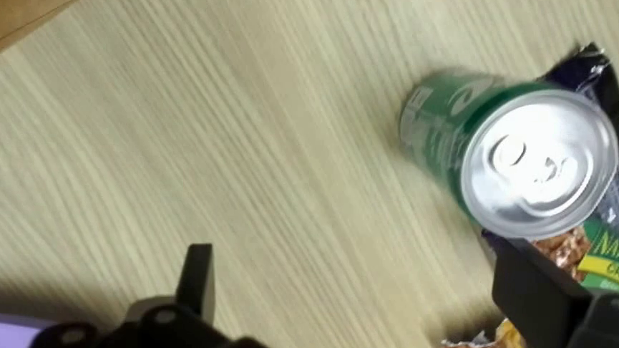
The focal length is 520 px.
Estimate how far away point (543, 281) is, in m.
0.133
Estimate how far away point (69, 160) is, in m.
0.294
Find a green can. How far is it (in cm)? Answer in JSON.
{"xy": [511, 139], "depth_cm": 18.5}
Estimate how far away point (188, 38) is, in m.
0.274
